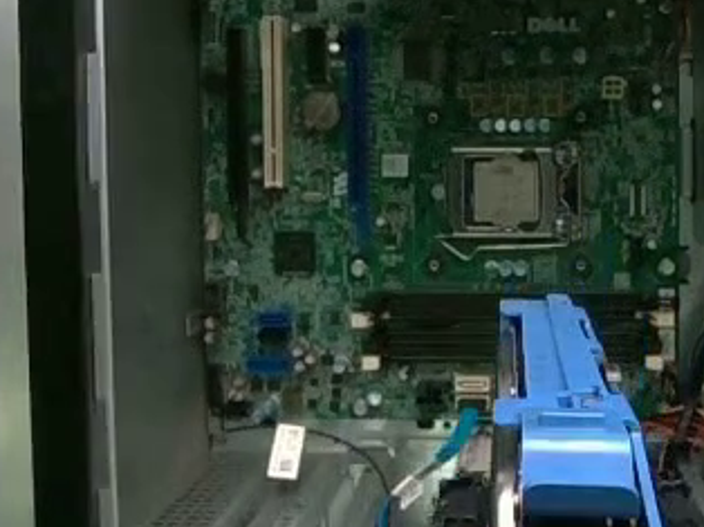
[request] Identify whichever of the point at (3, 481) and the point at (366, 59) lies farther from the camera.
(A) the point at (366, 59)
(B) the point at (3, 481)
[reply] B
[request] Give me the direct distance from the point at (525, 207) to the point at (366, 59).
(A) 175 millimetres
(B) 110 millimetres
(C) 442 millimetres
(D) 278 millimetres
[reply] B
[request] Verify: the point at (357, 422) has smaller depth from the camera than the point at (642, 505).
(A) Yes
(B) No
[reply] B
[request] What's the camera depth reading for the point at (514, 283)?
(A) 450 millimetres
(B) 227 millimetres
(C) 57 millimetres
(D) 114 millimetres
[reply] A
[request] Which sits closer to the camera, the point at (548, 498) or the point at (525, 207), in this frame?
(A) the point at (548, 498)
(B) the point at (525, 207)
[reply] A
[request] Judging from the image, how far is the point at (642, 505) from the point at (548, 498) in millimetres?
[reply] 16 millimetres.
